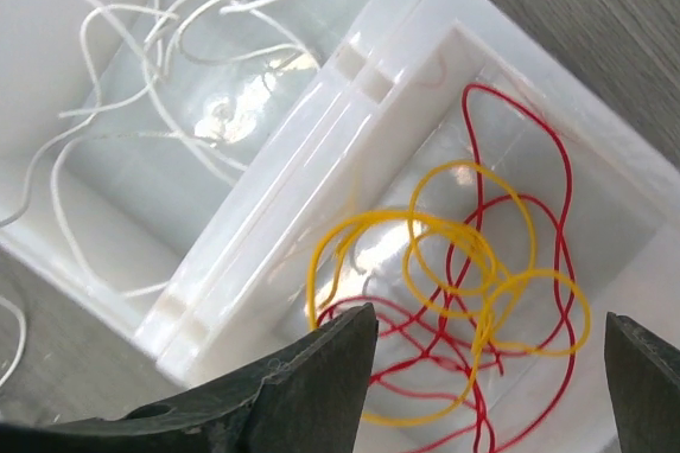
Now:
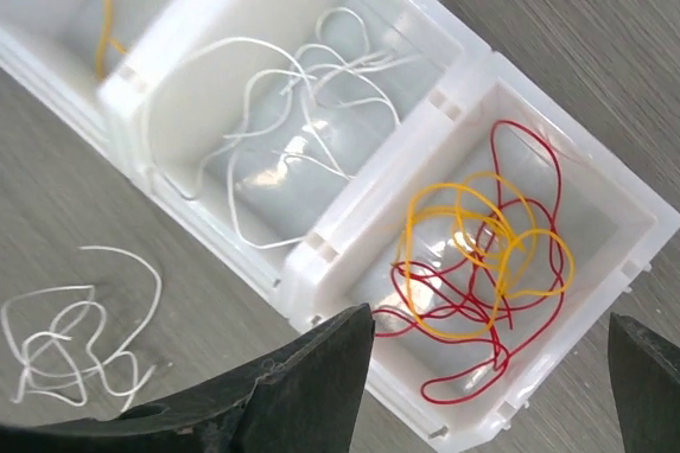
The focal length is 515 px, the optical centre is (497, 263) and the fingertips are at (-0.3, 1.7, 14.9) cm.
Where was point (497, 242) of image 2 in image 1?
[474, 276]
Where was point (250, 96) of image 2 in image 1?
[92, 48]
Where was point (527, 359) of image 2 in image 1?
out of view
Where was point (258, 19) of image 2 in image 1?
out of view
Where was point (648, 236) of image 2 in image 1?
out of view
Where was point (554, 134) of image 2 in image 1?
[547, 107]
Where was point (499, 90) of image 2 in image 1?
[459, 37]
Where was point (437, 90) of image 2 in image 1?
[350, 44]
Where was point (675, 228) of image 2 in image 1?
out of view
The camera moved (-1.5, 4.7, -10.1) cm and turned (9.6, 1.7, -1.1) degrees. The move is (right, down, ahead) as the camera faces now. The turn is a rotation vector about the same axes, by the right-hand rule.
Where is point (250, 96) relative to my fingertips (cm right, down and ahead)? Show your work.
Same point in image 1: (92, 48)
Lens distortion: small
Without the rotation = (92, 48) rotated by (-9.6, -1.7, 1.1) degrees = (93, 132)
Parallax in x = 93 - 250 = -157 px
Pixels from centre = 93 - 497 = -404 px
Depth = (focal length × move right - pixels from centre × move ahead) / parallax = (515 × (-1.5) - (-404) × (-10.1)) / (-157) = (-772.5 - 4080.4) / (-157) = -4852.9 / (-157) = 30.9 cm
Right of the camera ≈ -15.0 cm
Down from the camera ≈ -10.1 cm
Offset = (right, down, depth) - fingertips = (-15.0, -10.1, 30.9) - (-0.3, 1.7, 14.9) = (-14.7, -11.8, 16.0) cm
Between the fingers? no
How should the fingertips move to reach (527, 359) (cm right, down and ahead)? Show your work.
Same point in image 1: out of view, so can't triangulate
Depth by eye ≈ 25.2 cm
Right of the camera = (x - centre x) × depth / focal length = (527 - 497) × 25.2 / 515 = 1.5 cm
Down from the camera = (y - centre y) × depth / focal length = (359 - 263) × 25.2 / 515 = 4.7 cm
Offset = (right, down, depth) - fingertips = (1.5, 4.7, 25.2) - (-0.3, 1.7, 14.9) = (1.8, 3.0, 10.3) cm
Between the fingers? no
